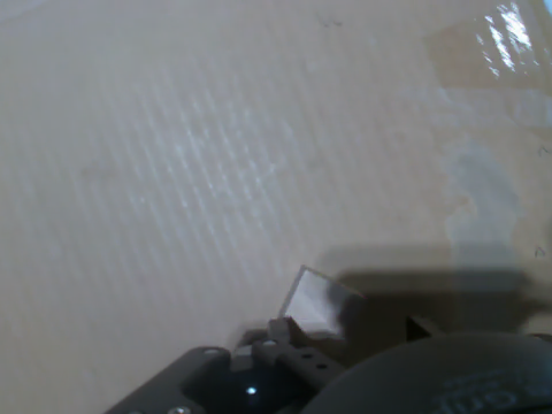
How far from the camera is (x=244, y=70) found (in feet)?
0.866

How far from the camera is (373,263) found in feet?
0.857

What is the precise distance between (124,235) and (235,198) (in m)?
0.059

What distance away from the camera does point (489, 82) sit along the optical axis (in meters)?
0.264

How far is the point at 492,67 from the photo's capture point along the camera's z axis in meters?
0.264

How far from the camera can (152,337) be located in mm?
259

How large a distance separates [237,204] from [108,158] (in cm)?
7.0

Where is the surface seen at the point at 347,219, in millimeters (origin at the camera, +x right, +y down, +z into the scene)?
(36, 6, 262)

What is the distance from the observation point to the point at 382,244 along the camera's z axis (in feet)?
0.858

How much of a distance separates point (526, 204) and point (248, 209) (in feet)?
0.451

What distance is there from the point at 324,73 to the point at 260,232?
8.7 centimetres

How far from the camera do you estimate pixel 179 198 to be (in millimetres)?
262

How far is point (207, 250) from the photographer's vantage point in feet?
0.857

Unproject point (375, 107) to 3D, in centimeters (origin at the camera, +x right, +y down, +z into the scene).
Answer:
(5.0, -5.0, 26.3)

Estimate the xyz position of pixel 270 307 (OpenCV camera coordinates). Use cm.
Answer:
(-0.3, 5.0, 26.0)

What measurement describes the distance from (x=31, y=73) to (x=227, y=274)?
143 mm

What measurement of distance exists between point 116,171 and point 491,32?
20.1cm

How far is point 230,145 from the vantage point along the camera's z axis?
263mm
